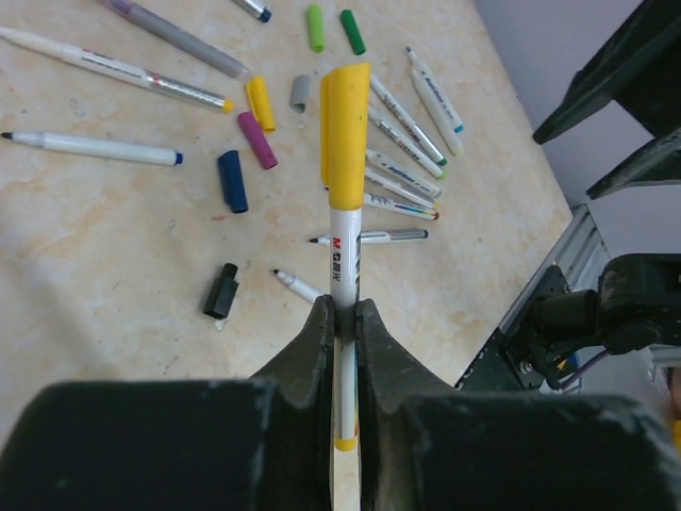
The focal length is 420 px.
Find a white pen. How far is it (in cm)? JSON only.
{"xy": [102, 148], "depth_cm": 22.8}
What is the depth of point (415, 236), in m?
0.382
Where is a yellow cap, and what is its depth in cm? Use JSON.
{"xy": [344, 93], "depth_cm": 11.5}
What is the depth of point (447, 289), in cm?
40.6
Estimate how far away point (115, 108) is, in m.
0.244
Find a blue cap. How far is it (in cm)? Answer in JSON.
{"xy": [228, 162], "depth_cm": 27.4}
